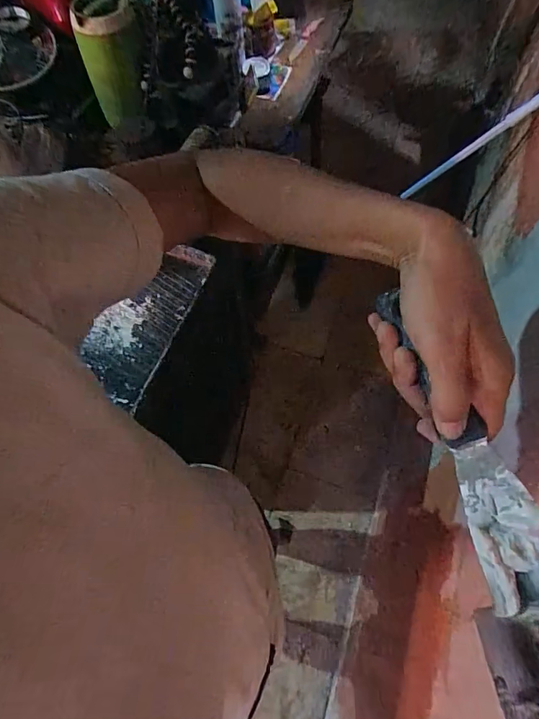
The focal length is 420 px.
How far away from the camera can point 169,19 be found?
0.804 metres

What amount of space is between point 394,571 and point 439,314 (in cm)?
123.4

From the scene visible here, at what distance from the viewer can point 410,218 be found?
24.5cm

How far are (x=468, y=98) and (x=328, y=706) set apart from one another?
99.52 inches

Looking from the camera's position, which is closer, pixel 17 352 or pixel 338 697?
pixel 17 352

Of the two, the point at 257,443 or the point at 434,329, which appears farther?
the point at 257,443

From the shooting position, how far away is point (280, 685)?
1.218 metres

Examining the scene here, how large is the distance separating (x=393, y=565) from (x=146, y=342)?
3.332 feet

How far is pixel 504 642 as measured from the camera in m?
0.242

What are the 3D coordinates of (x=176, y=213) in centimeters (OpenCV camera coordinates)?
(-8.2, -12.9, 37.0)

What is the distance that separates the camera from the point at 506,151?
3.272ft

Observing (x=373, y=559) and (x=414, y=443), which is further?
(x=414, y=443)

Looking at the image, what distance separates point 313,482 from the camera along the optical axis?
1.462 meters

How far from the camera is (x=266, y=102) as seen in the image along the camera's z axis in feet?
3.468

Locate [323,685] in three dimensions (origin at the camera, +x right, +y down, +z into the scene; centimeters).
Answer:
(14.5, 86.9, 116.3)

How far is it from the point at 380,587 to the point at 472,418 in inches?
47.33

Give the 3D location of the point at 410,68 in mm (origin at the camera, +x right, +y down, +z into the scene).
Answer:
(771, -1590, 2266)

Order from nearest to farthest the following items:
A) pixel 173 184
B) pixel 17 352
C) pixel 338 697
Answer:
pixel 17 352, pixel 173 184, pixel 338 697

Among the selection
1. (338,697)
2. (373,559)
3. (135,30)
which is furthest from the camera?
(373,559)

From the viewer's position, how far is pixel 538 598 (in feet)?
0.779

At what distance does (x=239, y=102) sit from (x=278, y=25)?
39.9 cm

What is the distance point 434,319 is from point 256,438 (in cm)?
141.7

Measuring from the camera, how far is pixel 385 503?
1.322 metres
